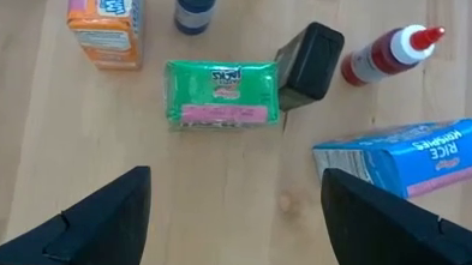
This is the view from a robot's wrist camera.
- If a hand at the photo's centre reaches for the red-capped bottle at (405, 46), does it go right or left?
- right
- Tapping the red-capped bottle at (405, 46) on its left edge sends it which way, away from the centre or toward the centre of the image?
- away from the centre
- Suppose the picture is drawn on a screen starting at its top row. Which shows up first, the green packet at (221, 94) or the red-capped bottle at (405, 46)?
- the red-capped bottle
